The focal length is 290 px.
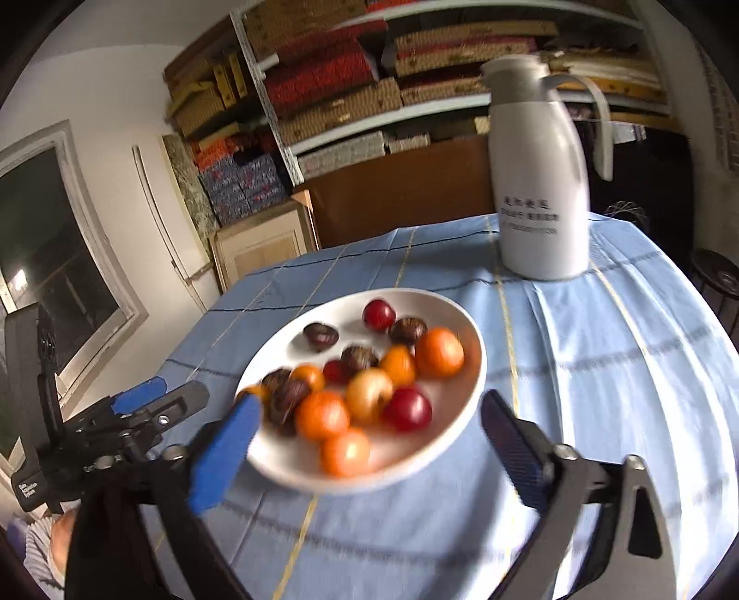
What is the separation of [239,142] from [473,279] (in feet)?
5.029

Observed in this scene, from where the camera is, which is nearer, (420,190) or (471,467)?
(471,467)

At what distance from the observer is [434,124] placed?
0.983 meters

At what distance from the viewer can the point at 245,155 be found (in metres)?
1.273

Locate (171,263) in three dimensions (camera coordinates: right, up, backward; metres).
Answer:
(-1.025, 0.261, -1.180)

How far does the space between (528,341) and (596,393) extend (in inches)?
3.71

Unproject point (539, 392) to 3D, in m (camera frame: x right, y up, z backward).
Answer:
(0.148, -0.068, -0.213)

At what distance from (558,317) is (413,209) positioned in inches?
37.02

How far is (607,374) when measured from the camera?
0.629ft

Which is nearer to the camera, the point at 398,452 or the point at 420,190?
the point at 398,452

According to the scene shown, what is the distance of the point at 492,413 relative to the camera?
0.329 ft

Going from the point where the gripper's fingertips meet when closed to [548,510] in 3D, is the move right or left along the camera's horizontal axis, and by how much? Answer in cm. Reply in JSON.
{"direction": "right", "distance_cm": 4.1}

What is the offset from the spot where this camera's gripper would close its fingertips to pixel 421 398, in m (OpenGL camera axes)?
(0.036, -0.027, -0.077)

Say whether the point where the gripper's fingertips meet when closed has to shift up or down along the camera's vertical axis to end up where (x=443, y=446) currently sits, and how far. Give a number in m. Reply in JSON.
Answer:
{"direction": "down", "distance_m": 0.053}

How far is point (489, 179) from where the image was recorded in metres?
0.959

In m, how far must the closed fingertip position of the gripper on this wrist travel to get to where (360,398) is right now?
0.101

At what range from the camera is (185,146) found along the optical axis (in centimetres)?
115.2

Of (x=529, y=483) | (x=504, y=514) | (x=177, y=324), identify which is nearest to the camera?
(x=529, y=483)

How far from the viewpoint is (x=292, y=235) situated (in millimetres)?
1223

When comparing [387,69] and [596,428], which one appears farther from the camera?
[387,69]

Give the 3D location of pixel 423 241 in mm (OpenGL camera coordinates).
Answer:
(102, 143, -539)

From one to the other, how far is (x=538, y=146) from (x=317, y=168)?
109.5cm

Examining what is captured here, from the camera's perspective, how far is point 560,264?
31.1 cm

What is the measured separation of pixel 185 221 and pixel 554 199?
1596 mm

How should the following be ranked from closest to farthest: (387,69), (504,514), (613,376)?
1. (504,514)
2. (613,376)
3. (387,69)

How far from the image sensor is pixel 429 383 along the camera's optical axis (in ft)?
0.835

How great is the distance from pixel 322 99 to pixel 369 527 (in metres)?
1.239
